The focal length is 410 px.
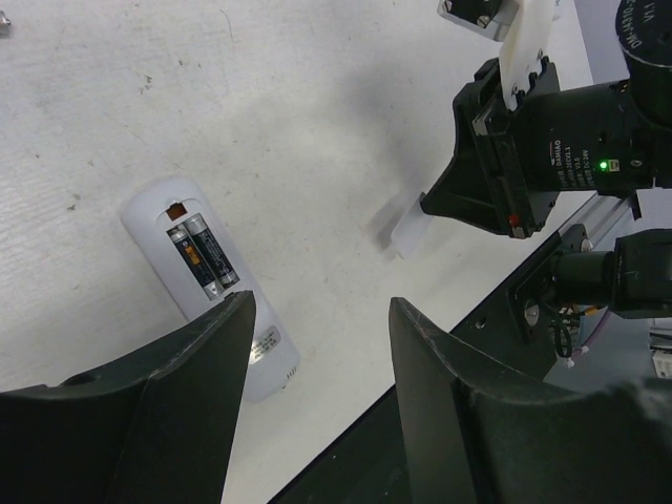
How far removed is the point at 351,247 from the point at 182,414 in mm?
241

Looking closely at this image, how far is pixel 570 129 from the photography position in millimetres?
212

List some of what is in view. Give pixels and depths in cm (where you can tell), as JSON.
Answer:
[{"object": "table", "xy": [263, 95], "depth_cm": 27.8}, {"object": "thin white battery cover", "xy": [407, 231], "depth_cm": 33.0}, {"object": "remote control", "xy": [259, 341]}]

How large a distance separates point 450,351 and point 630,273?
16.04 inches

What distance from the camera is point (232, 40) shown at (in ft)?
0.875

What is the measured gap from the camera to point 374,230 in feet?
1.091

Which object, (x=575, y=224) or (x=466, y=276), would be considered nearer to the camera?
(x=466, y=276)

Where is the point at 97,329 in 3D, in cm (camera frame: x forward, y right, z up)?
(21.4, -12.3, -3.8)

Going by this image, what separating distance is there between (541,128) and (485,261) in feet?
0.715

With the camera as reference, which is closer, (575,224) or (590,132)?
(590,132)

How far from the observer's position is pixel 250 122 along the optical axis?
0.272 metres

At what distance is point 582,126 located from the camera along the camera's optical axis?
209 millimetres

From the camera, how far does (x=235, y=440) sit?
0.839 feet

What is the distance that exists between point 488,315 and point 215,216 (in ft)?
0.986

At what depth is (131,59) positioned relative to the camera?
0.753 ft

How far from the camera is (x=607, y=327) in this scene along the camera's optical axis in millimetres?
591

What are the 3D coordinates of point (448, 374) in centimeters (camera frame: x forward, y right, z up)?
(7.8, 2.2, -2.2)

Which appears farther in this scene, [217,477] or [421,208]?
[421,208]
